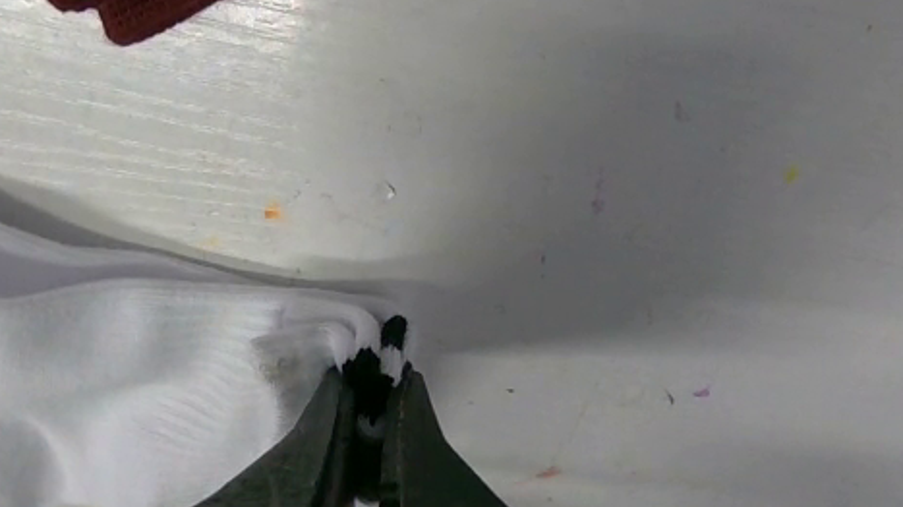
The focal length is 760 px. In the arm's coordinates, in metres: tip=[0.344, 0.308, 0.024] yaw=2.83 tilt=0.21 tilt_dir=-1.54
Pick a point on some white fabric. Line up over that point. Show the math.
White fabric: at (55, 374)
Where the gripper would land: (381, 355)
Error right in the picture ≈ -0.068 m
Error up in the picture ≈ -0.004 m
Picture right, in the arm's axes = (cos(yaw), sin(yaw)) = (cos(2.83), sin(2.83)) = (-0.952, 0.307)
Picture up, in the arm's axes = (-sin(yaw), cos(yaw)) = (-0.307, -0.952)
Move = error right × picture right + error up × picture up = -0.068 × (-0.952, 0.307) + (-0.004) × (-0.307, -0.952) = (0.066, -0.017) m
Target = tip + move = (0.344, 0.308) + (0.066, -0.017) = (0.410, 0.291) m
Length of the move = √(0.066² + (-0.017)²) = 0.068 m
Lined up to begin with (within 0.02 m)? 0.068 ≥ 0.02, so no
